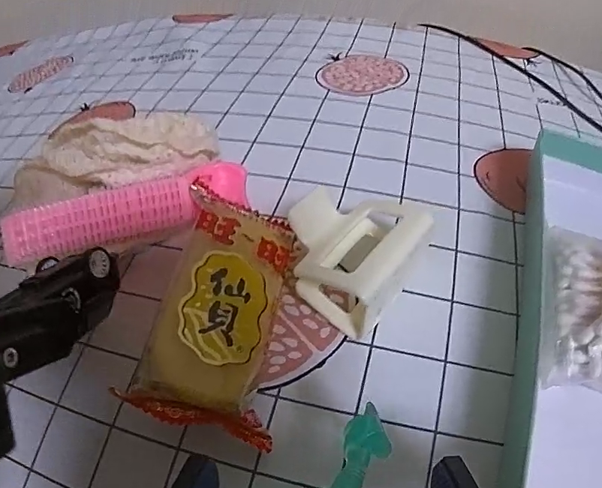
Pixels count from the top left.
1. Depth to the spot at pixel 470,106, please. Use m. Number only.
0.293
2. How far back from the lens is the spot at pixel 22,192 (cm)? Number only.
21.1
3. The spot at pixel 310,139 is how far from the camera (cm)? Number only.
26.6
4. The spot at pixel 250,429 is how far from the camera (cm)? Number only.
13.9
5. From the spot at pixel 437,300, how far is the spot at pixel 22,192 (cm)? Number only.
21.1
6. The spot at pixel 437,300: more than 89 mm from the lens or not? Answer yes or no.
yes
